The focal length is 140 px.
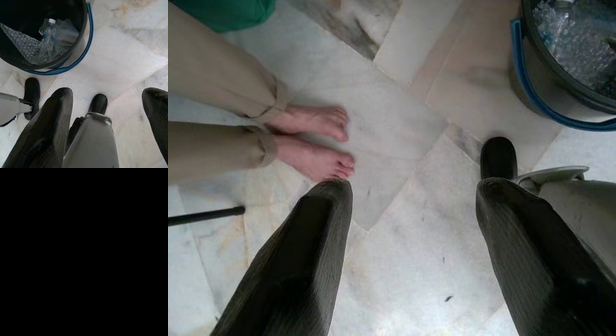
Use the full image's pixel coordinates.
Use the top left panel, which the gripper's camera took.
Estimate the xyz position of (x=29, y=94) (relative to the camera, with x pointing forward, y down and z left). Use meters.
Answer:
(0.586, 0.042, 0.223)

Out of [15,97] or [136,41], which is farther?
[136,41]

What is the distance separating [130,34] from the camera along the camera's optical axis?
0.609 m

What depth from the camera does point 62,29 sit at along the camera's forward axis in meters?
0.485

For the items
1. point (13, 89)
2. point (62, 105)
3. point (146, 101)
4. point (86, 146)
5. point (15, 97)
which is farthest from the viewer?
point (13, 89)

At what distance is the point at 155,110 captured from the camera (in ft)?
0.264

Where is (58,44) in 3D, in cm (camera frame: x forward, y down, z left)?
(49.1, -13.6, 9.0)

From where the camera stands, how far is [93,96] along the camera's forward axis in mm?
630

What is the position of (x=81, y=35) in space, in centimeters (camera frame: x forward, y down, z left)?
(41.9, -14.3, 0.9)

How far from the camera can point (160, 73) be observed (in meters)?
0.603

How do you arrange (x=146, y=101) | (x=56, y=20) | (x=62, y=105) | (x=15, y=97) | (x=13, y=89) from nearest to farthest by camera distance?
(x=62, y=105) → (x=146, y=101) → (x=15, y=97) → (x=56, y=20) → (x=13, y=89)

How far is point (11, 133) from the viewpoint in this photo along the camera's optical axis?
671mm

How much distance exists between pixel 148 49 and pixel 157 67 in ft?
0.281

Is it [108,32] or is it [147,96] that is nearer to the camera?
[147,96]

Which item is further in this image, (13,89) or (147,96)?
(13,89)

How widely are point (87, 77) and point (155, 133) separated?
0.549 metres

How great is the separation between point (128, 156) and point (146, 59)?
42.5 cm

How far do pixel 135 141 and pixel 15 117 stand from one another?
49.0 centimetres

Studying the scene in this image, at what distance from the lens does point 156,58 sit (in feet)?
1.975

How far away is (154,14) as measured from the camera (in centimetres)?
59.7

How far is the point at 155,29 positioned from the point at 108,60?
240mm

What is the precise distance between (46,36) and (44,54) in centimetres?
6.3

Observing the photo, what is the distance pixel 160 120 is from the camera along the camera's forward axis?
74 millimetres
